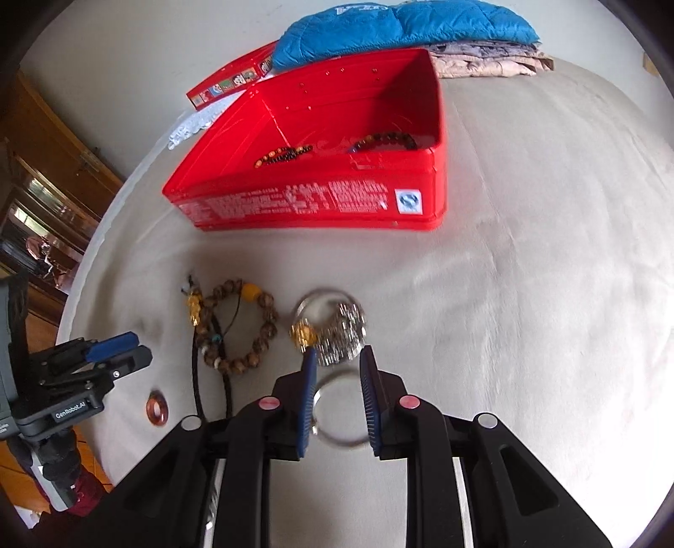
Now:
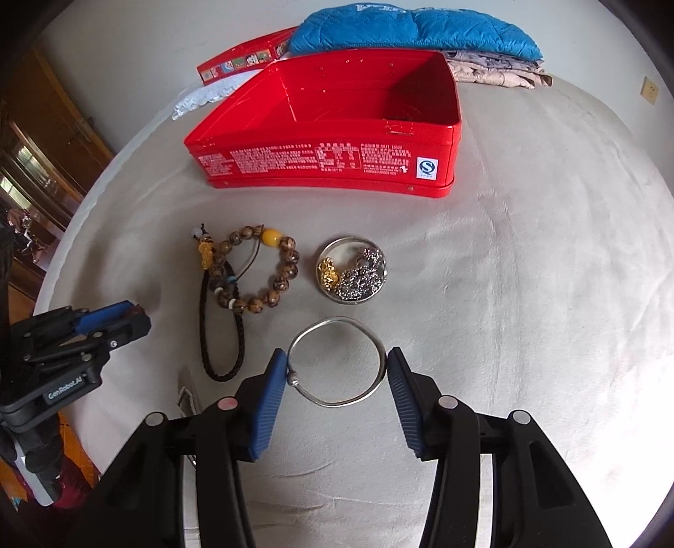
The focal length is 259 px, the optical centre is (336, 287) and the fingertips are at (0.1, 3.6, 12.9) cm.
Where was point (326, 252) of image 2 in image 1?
[303, 309]
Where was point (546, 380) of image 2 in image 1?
[544, 441]
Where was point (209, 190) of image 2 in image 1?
[197, 234]
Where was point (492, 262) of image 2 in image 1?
[490, 309]
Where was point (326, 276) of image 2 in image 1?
[301, 340]
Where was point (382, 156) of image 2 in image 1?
[355, 194]
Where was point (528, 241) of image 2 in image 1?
[536, 275]
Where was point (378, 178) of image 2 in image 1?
[358, 215]
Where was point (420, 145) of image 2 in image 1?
[396, 177]
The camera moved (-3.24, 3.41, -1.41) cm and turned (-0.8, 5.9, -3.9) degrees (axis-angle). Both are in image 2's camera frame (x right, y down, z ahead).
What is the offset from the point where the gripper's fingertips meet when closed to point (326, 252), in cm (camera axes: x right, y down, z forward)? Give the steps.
In image 1: (303, 309)
Lens distortion: small
Corrected for the turn = (303, 309) rotated by (0.8, -5.9, 3.9) degrees = (274, 302)
Parallax in x = 274 - 326 = -52 px
Pixels from centre = 274 - 336 = -62 px
Depth = (focal length * move right - pixels from centre * move ahead) / parallax = (259 * (-3.24) - (-62) * (-1.41)) / (-52) = (-839.16 - 87.42) / (-52) = -926.58 / (-52) = 17.8 cm
Right of the camera = (x - centre x) * depth / focal length = (326 - 336) * 17.8 / 259 = -0.7 cm
Down from the camera = (y - centre y) * depth / focal length = (252 - 287) * 17.8 / 259 = -2.4 cm
From the fingertips = (right, down, depth) - fingertips = (-0.7, -2.4, 17.8) - (0.1, 3.6, 12.9) = (-0.8, -6.0, 4.9) cm
Is that point where the fingertips would close? no
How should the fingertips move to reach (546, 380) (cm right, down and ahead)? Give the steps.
In image 1: (544, 441)
Lens distortion: too large to triangulate
Depth: about 11.6 cm
Right of the camera: about 13.3 cm
Down from the camera: about 5.9 cm
From the fingertips = (right, down, depth) - fingertips = (13.3, 5.9, 11.6) - (0.1, 3.6, 12.9) = (13.2, 2.3, -1.3) cm
Is that point where the fingertips would close? no
